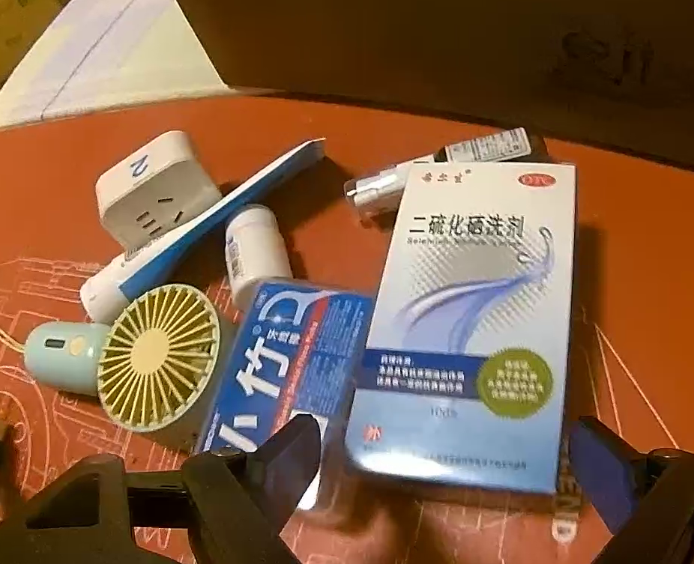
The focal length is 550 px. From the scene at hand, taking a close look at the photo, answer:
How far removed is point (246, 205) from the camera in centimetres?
25.1

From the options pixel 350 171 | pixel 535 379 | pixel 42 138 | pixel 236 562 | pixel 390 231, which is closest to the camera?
pixel 236 562

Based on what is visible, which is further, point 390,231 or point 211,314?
point 390,231

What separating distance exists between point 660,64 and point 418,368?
145 millimetres

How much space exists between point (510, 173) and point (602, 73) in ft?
0.201

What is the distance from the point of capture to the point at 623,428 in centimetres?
17.3

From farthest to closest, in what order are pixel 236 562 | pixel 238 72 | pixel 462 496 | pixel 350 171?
pixel 238 72, pixel 350 171, pixel 462 496, pixel 236 562

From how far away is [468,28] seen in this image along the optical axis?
212 mm

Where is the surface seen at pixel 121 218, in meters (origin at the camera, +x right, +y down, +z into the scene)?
(-0.111, -0.031, 0.256)

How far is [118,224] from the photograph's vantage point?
258 mm

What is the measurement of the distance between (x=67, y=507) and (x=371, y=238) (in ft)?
0.621

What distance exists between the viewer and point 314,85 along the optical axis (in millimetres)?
300

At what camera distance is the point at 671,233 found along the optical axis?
7.99 inches

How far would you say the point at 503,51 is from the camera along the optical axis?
214 millimetres

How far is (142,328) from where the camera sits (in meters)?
0.220

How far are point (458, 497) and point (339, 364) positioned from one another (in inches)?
2.39

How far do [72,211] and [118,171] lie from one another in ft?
0.343

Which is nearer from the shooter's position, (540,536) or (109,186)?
(540,536)

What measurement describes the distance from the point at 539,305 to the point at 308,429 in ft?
0.270

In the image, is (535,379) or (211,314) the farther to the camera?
(211,314)

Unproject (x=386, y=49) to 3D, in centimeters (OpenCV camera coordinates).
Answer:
(1.6, -10.9, 24.9)

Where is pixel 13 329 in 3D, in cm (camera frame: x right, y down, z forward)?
(-20.7, 2.7, 30.1)

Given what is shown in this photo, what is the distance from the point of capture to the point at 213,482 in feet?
0.288
